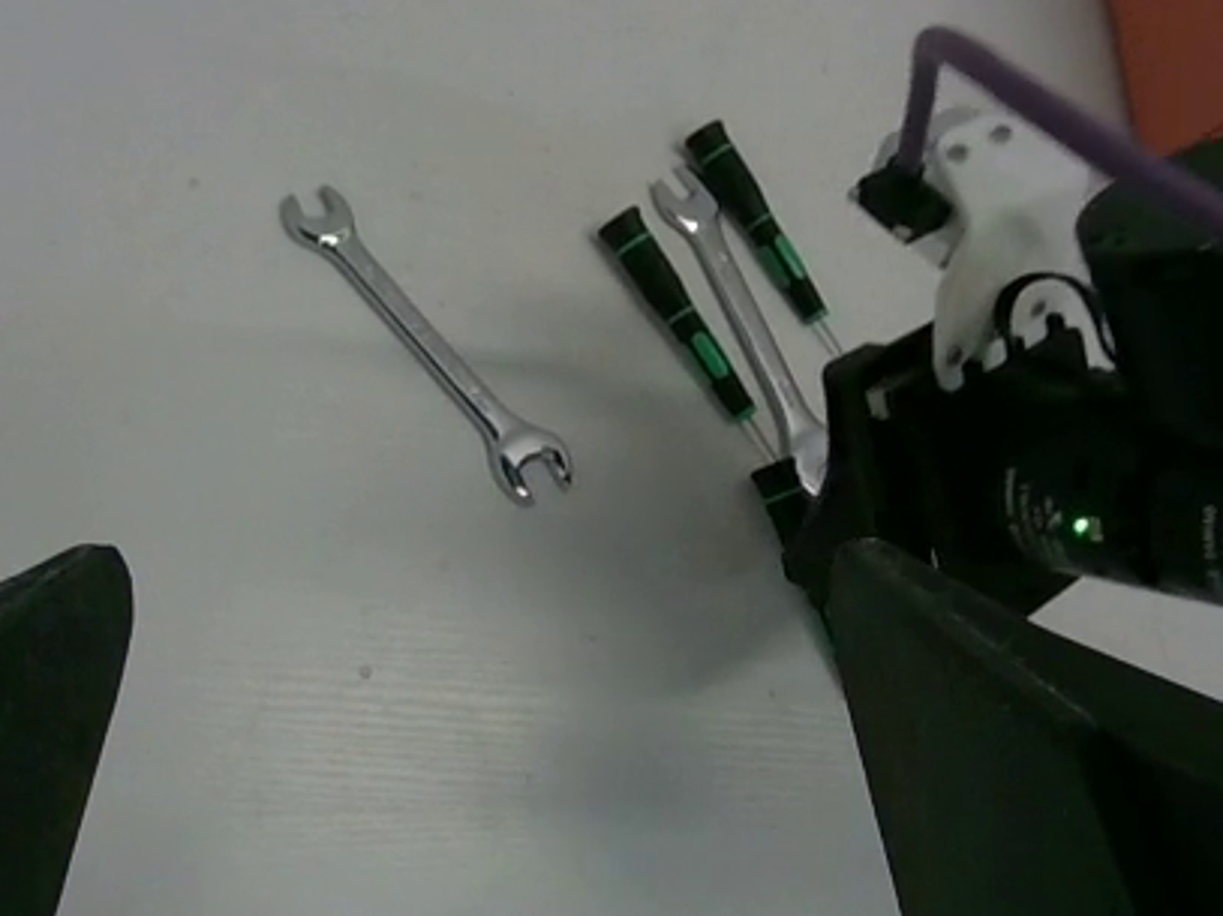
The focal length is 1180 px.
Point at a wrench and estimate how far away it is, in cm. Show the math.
Pixel: (518, 442)
Edges: (322, 214), (530, 463)
Apparent size = √((530 − 322)² + (463 − 214)²) = 324 px
True size ≈ 11.7 cm
Depth = focal length × true size / apparent size = 1180 × 11.7 / 324 = 42.6 cm
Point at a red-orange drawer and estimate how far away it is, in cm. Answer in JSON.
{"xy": [1191, 73], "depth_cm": 57.2}
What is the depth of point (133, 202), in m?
0.41
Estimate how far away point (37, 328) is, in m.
0.38
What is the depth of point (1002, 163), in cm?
30.6
